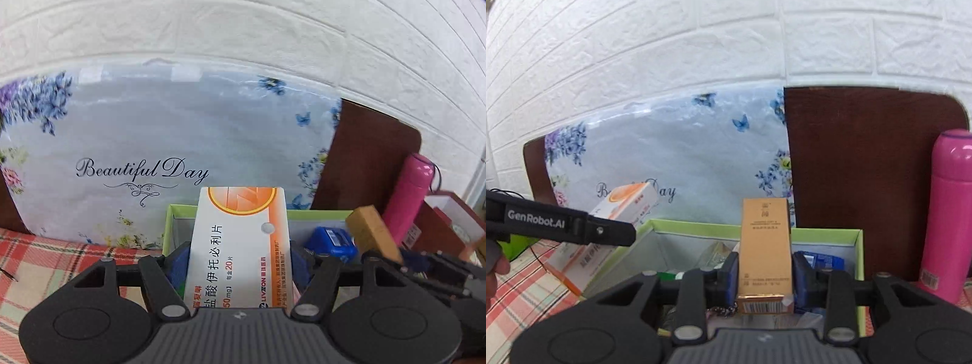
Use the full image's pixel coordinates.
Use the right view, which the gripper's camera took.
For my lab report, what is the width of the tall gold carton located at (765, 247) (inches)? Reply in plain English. I'd say 1.0 in.
